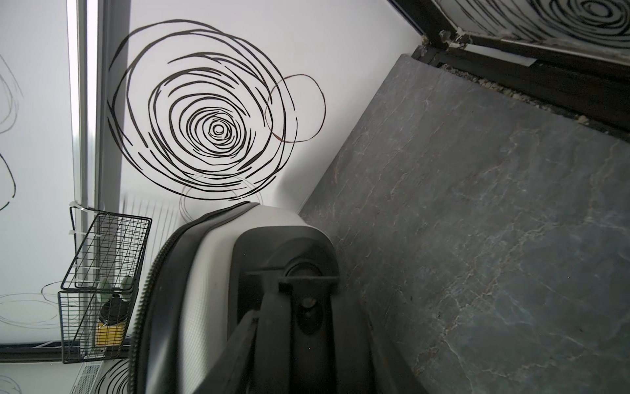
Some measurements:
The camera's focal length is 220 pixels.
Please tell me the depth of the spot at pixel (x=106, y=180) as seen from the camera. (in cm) 42 cm or so.
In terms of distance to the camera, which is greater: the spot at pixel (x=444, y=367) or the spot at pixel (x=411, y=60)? It's the spot at pixel (x=411, y=60).
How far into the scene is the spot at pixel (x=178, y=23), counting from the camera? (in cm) It's 31 cm away.
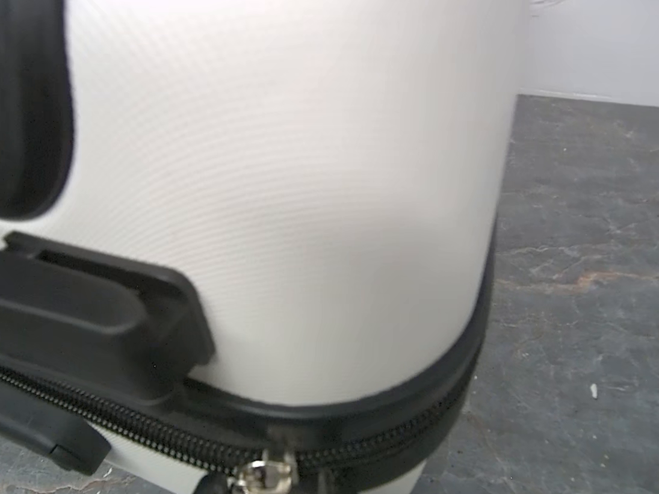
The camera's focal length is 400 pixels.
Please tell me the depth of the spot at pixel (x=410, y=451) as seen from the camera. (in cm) 10 cm or so.
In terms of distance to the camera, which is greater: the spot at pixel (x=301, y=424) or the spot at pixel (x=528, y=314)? It's the spot at pixel (x=528, y=314).
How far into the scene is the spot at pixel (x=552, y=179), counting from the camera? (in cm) It's 41 cm away.
